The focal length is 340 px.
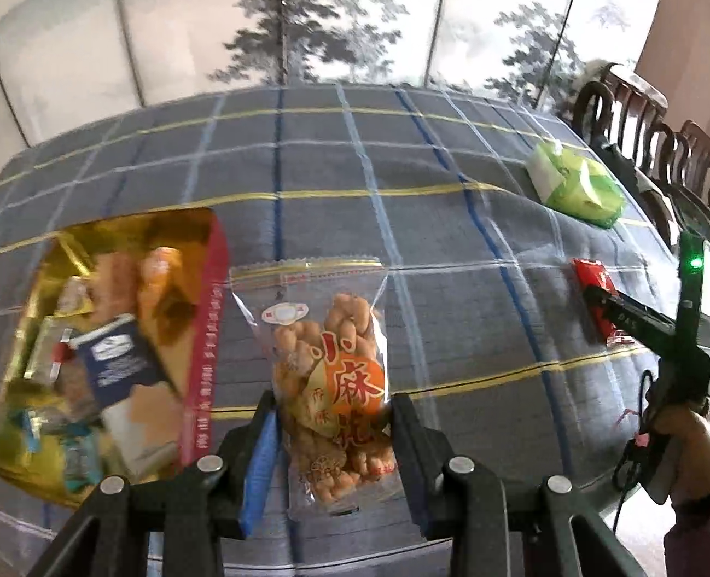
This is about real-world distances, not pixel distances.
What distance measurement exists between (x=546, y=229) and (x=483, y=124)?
0.273 metres

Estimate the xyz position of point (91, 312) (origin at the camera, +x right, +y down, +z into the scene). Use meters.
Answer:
(-0.220, 0.016, 0.219)

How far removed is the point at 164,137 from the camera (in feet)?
1.343

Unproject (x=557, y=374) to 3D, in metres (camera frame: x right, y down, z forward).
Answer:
(0.176, 0.071, 0.246)

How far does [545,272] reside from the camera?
0.312 metres

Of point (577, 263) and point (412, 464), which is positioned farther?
point (577, 263)

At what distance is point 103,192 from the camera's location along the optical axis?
332 millimetres

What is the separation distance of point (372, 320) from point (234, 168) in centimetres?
32.4

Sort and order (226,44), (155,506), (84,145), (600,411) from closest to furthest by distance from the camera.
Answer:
(155,506)
(600,411)
(84,145)
(226,44)

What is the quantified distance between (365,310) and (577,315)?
27.8 cm

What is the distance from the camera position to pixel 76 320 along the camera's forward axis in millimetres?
210

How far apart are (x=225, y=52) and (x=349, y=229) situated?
2.896 feet

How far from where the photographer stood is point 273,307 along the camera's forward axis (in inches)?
4.61

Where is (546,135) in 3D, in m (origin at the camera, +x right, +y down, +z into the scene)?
(0.385, -0.310, 0.543)

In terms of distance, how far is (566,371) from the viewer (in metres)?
0.249

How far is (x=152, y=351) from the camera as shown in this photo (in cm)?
21.3

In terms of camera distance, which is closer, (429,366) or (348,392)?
(348,392)

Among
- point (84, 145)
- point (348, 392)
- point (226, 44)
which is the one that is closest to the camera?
point (348, 392)

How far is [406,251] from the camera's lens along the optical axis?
1.008 ft

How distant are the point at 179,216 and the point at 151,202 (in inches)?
4.53

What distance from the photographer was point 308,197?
13.29 inches

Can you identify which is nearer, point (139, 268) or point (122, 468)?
point (122, 468)

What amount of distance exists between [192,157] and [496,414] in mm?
438
